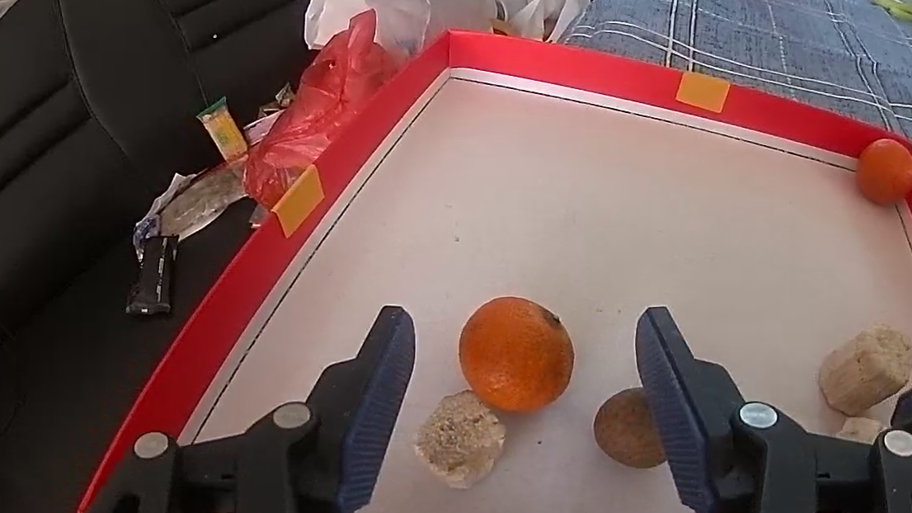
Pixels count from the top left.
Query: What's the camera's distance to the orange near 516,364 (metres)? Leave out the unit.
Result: 0.119
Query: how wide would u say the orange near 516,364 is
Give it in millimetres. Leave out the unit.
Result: 28
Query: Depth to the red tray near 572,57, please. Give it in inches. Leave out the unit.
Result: 9.9
